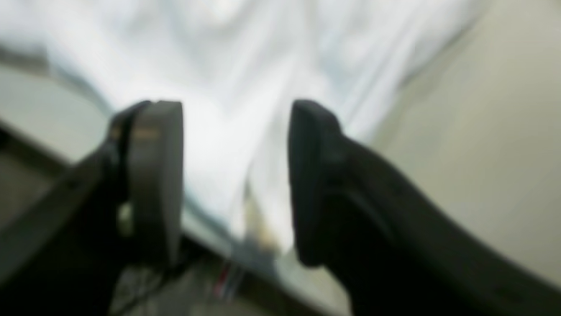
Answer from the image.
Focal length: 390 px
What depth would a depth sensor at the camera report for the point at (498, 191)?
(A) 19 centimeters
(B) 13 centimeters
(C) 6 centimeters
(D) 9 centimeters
A
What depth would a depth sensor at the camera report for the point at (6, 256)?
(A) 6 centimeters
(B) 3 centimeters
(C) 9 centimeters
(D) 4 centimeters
A
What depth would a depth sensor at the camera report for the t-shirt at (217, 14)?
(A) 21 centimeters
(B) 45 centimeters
A
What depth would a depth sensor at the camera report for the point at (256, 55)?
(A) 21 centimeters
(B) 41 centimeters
A
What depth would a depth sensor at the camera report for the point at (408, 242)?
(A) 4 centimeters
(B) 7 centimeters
B
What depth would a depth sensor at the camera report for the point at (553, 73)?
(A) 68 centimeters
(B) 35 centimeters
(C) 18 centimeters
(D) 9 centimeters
C
